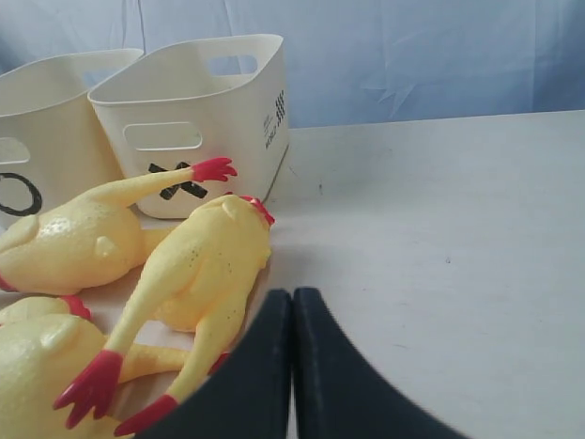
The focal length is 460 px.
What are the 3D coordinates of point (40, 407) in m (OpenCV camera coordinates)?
(-0.143, 0.107, 0.270)

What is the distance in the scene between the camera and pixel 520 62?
700 mm

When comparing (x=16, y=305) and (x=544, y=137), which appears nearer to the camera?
(x=16, y=305)

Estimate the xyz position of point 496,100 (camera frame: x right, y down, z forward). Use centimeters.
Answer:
(32.7, -19.2, 74.0)

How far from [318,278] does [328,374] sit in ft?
1.088

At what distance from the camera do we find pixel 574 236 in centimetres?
41.0

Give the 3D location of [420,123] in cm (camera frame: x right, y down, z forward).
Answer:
(17.9, -13.5, 64.6)

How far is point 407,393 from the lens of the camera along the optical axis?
0.307m

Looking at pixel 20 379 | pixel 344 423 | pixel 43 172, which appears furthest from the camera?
pixel 43 172

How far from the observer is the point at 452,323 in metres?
0.348

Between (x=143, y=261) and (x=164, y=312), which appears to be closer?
(x=164, y=312)

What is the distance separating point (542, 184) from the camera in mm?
482

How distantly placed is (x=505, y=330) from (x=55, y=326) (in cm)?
30.1

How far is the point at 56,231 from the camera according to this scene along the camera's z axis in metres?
0.387

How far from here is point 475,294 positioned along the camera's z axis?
0.369m

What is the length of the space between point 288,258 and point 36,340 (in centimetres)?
21.8

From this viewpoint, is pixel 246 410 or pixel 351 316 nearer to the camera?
pixel 246 410

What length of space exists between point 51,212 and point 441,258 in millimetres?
342

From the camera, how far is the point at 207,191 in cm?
48.2

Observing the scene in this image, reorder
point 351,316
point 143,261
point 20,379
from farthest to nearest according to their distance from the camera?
1. point 143,261
2. point 351,316
3. point 20,379

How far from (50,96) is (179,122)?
0.339 m

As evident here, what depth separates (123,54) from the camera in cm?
64.4

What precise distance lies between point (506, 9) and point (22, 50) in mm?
865
